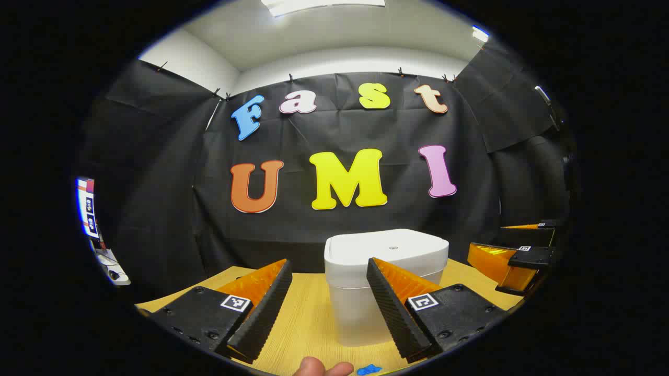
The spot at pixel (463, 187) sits 64 cm from the camera.
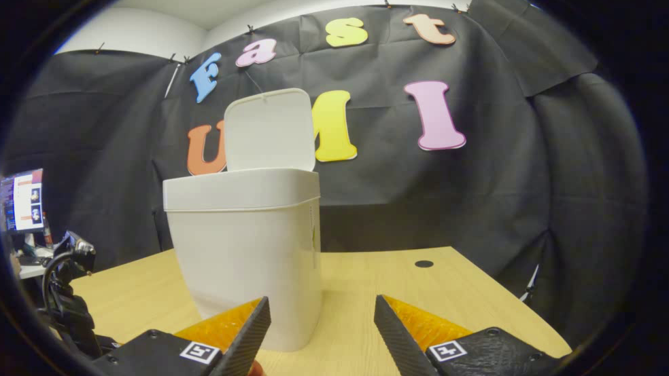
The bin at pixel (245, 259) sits 22 cm from the camera.
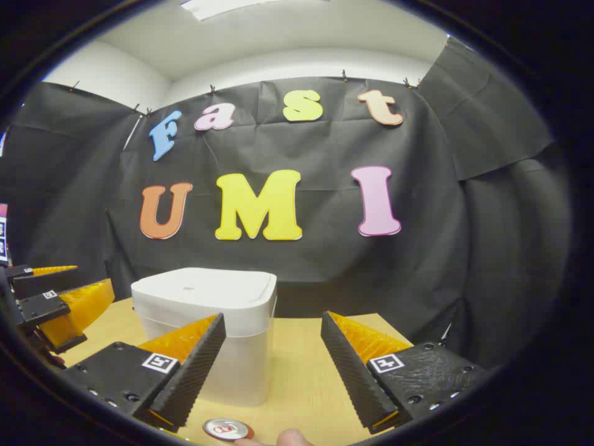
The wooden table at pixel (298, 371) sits 35 cm from the camera.
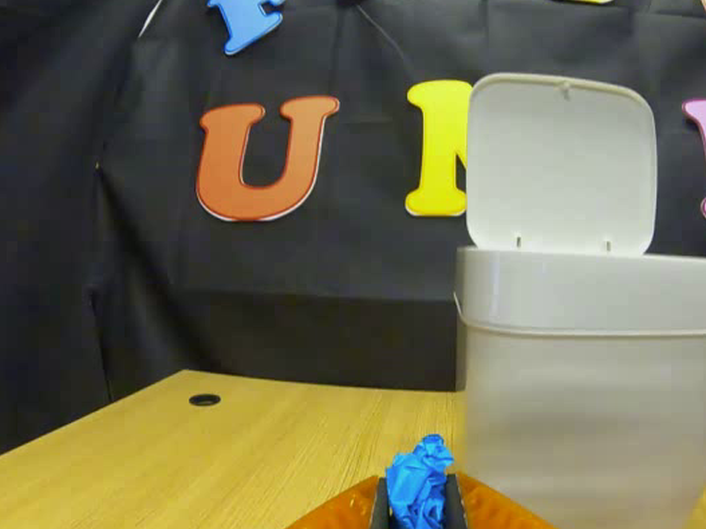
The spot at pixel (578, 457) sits 18 cm from the camera.
